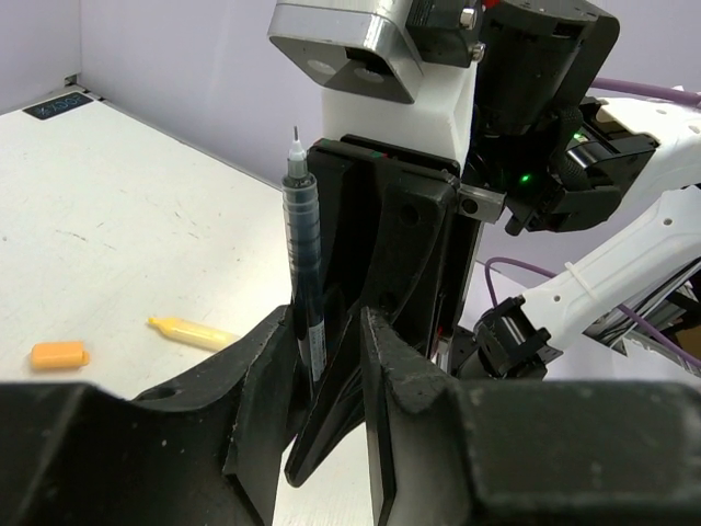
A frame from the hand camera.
Query: From this vantage point, how far off is the spot at <207, 125>?
Result: Approx. 75.2 cm.
Query: Find which of the spot at <294, 24> and the spot at <495, 96> lies farther from the camera.
Result: The spot at <495, 96>.
Query: Who is nearer to the camera, the spot at <52, 362> or the spot at <232, 376>?
Result: The spot at <232, 376>.
Query: How far from the camera would you say the spot at <470, 235> is?
Result: Approx. 17.1 cm.
Query: From the camera, how far is the spot at <621, 66>?
Result: Approx. 55.5 cm.
